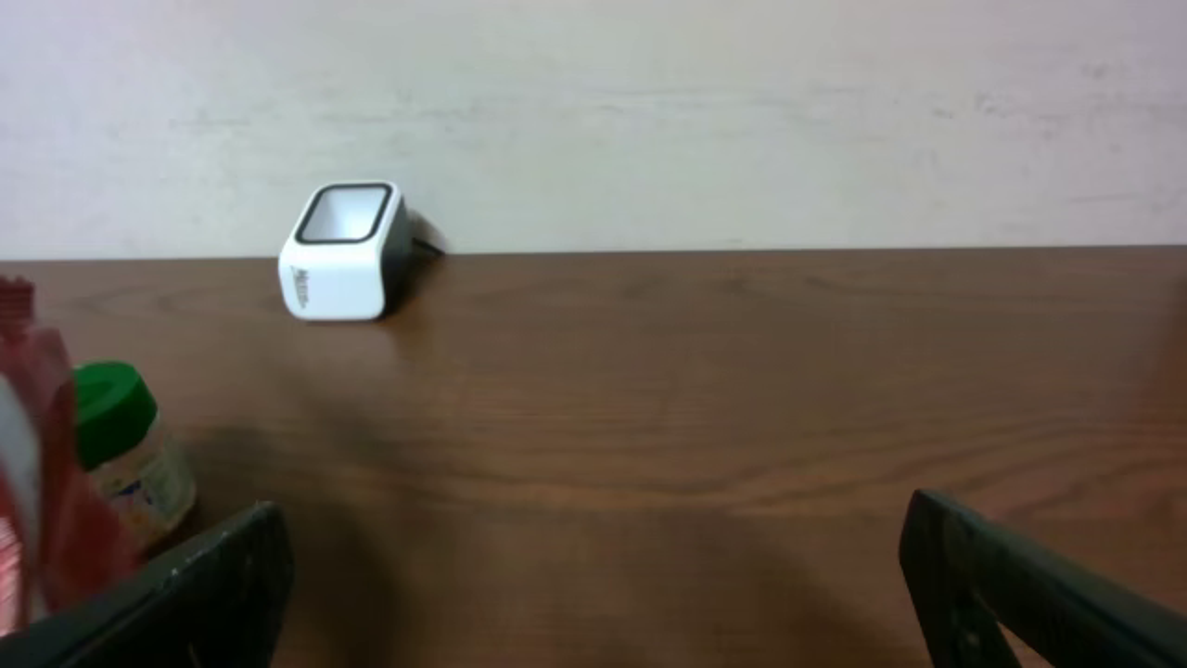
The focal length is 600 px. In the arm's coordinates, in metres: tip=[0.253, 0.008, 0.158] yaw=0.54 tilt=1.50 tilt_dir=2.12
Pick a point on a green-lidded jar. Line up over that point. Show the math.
Green-lidded jar: at (130, 455)
Going straight down, the gripper lands: below the image
Error right in the image ≈ -0.228 m
Error up in the image ≈ 0.154 m
Image right, in the arm's axes = (cos(yaw), sin(yaw)) = (cos(0.54), sin(0.54)) = (0.858, 0.514)
Image up, in the arm's axes = (-sin(yaw), cos(yaw)) = (-0.514, 0.858)
Move = error right · image right + error up · image up = -0.228 · (0.858, 0.514) + 0.154 · (-0.514, 0.858) = (-0.275, 0.015) m
New position = tip + move = (0.253, 0.008) + (-0.275, 0.015) = (-0.022, 0.023) m
Length of the move = √((-0.275)² + 0.015²) = 0.275 m
Lined up before moving (within 0.02 m)? 0.275 ≥ 0.02, so no
